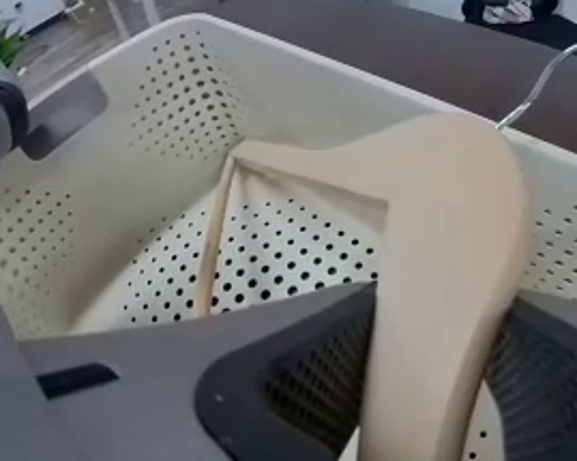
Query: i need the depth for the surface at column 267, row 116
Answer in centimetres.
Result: 25.1 centimetres.
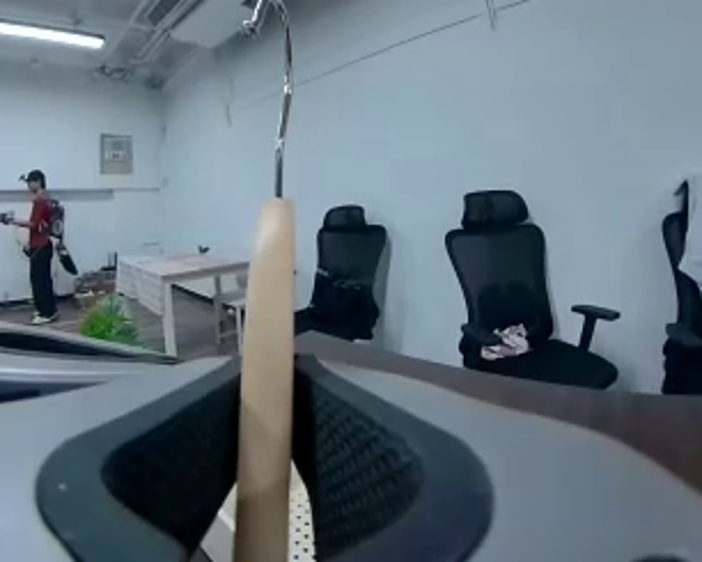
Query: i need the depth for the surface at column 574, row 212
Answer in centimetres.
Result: 159.9 centimetres.
